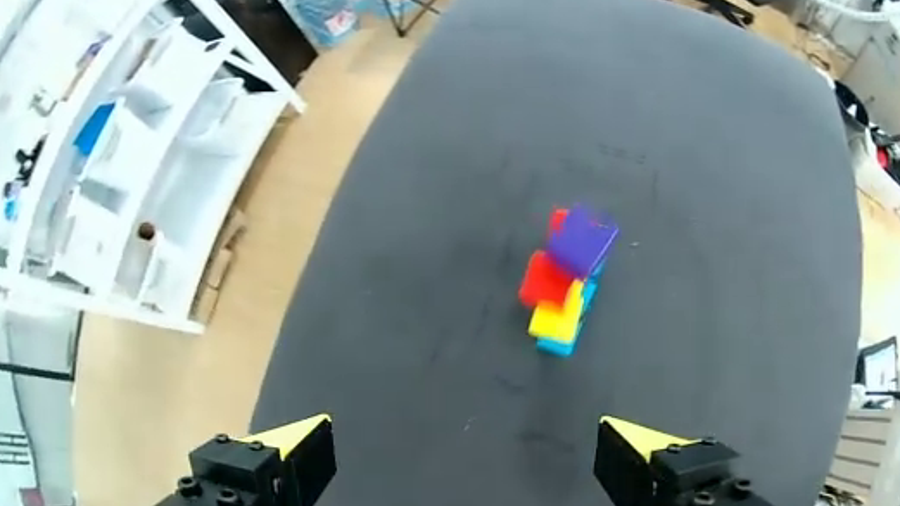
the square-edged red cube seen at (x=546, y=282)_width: 3 centimeters
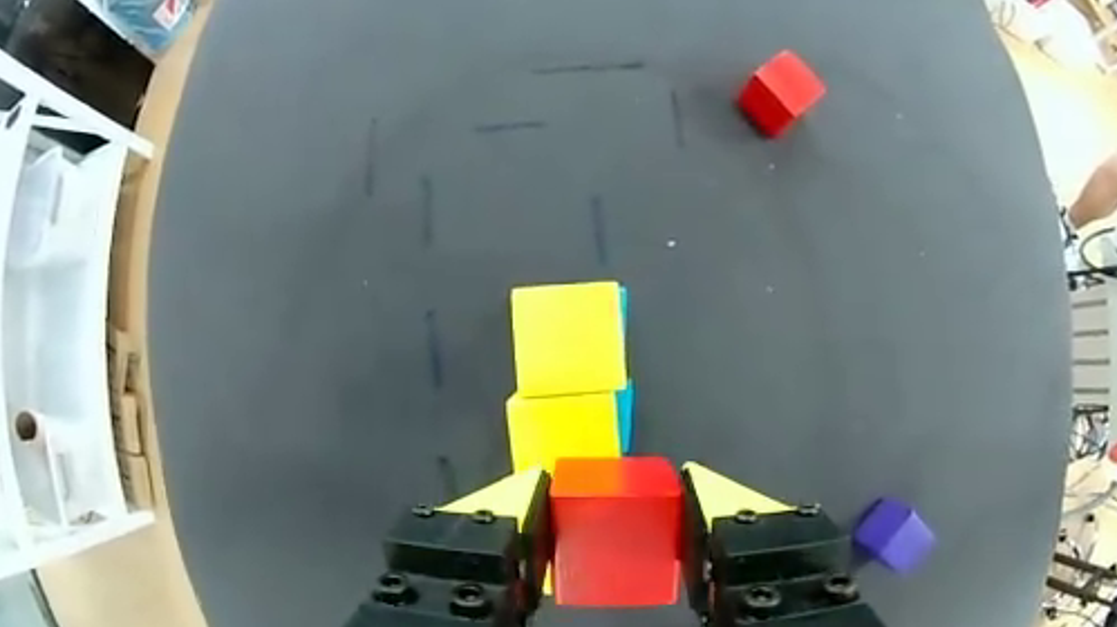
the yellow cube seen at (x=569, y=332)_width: 3 centimeters
